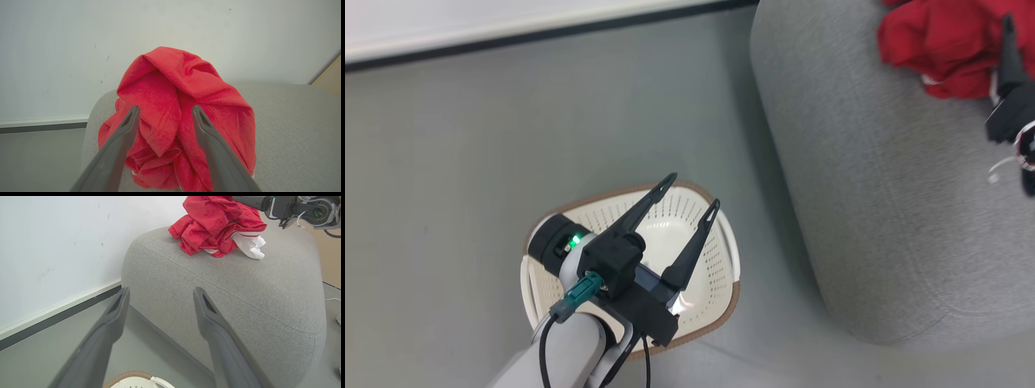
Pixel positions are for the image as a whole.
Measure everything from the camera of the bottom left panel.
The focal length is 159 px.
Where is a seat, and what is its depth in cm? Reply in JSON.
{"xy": [246, 293], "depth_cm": 33.8}
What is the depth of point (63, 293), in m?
0.525
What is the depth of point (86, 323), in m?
0.576
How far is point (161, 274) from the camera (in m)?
0.418
